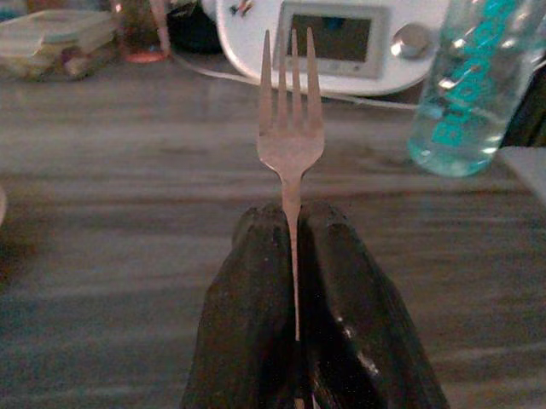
closer to viewer the spot at (315, 247) vs the metal fork at (290, 128)	The spot at (315, 247).
the spot at (266, 225) depth	8 cm.
sensor-to-spot at (485, 242) distance	22 cm.
the spot at (106, 83) range from camera	43 cm.
d(the metal fork at (290, 128), the spot at (315, 247))	6 cm.
range the spot at (188, 58) to the spot at (485, 242)	47 cm.
